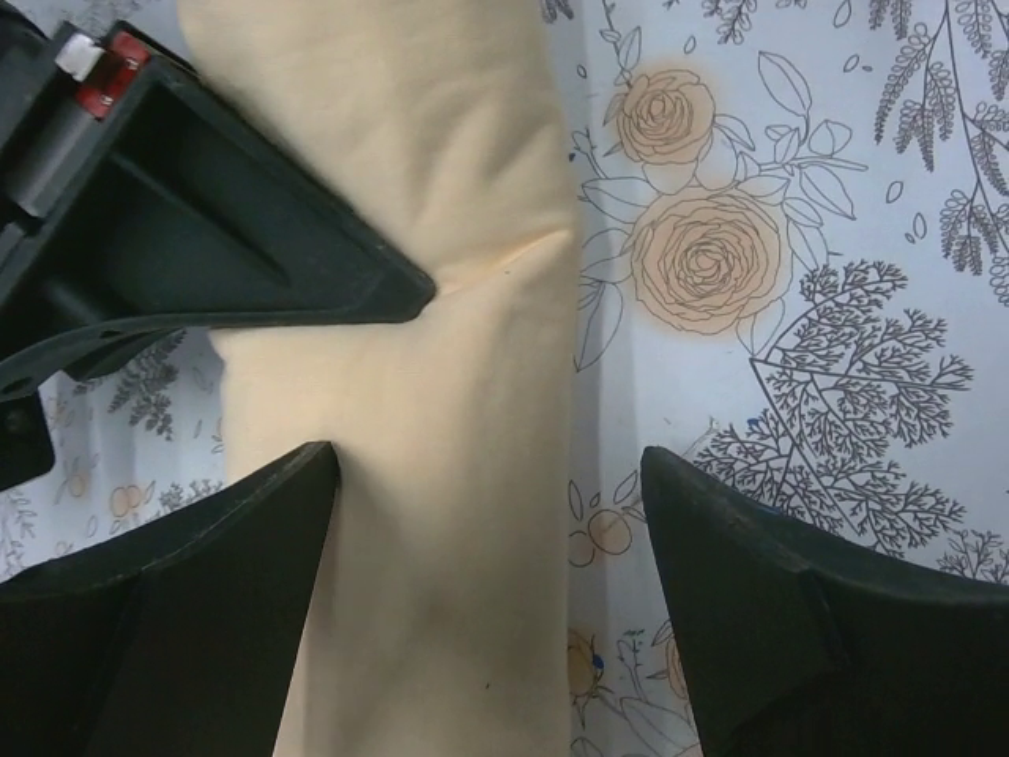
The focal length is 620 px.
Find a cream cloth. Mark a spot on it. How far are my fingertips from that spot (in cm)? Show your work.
Where the fingertips would meet: pixel (486, 459), depth ≈ 14.9 cm
Cream cloth: pixel (415, 103), depth ≈ 13.9 cm
Ahead = object depth − fingertip depth = 13.9 − 14.9 = -1.0 cm
Right of the fingertips ≈ -1.6 cm
Down from the fingertips ≈ -8.2 cm
Straight-line distance = √(ahead² + right² + down²) = √((-1.0)² + (-1.6)² + (-8.2)²) = 8.4 cm
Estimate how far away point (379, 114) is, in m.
0.140
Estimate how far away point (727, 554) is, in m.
0.095
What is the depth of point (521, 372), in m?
0.151
